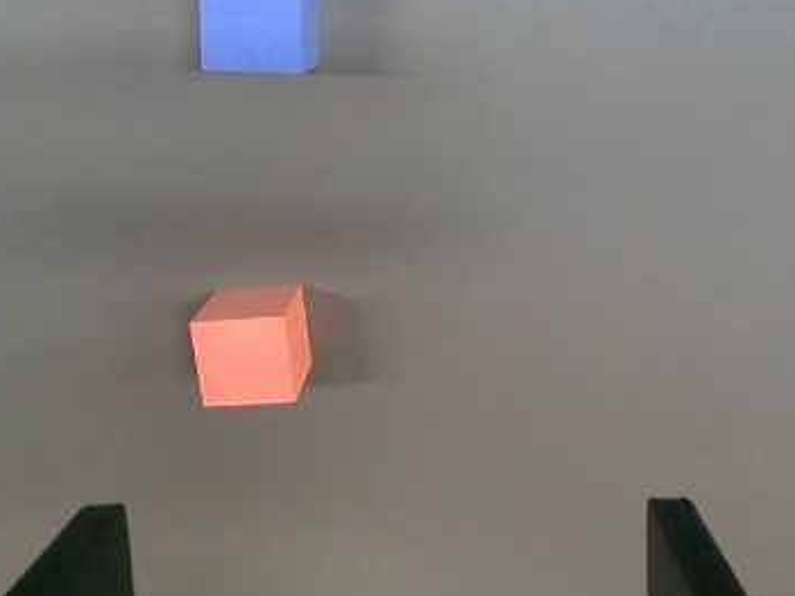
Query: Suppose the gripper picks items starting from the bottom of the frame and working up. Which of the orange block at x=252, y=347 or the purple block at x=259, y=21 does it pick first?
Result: the orange block
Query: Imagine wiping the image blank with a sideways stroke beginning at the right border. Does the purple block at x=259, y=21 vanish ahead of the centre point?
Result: no
